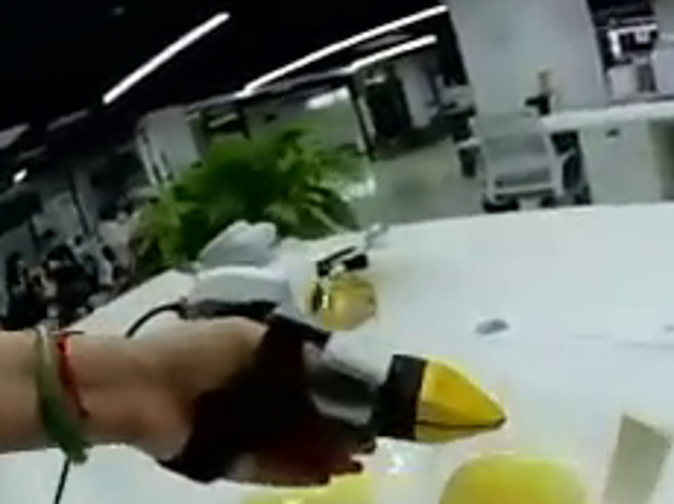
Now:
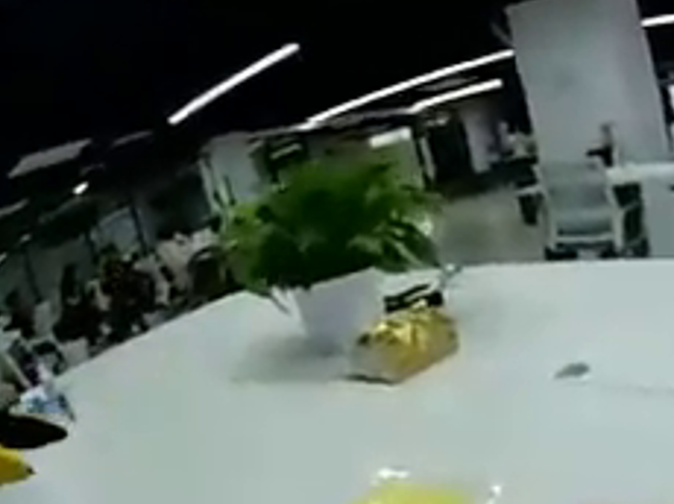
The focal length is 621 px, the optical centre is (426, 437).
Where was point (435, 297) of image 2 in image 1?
[358, 260]
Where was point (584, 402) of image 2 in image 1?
[505, 361]
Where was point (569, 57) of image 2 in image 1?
[504, 8]
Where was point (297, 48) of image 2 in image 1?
[227, 17]
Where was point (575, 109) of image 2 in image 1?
[512, 60]
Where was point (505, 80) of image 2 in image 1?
[440, 35]
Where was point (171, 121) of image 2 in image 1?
[106, 100]
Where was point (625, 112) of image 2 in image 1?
[562, 60]
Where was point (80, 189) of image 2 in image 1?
[19, 176]
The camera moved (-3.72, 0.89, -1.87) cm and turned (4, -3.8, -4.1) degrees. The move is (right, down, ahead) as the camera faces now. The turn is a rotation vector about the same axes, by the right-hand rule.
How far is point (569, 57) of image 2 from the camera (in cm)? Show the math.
Match in image 1: (504, 8)
Lens distortion: too large to triangulate
Depth ≈ 469.5 cm
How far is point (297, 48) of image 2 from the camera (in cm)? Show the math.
Match in image 1: (227, 17)
Lens distortion: too large to triangulate
Depth ≈ 468.3 cm
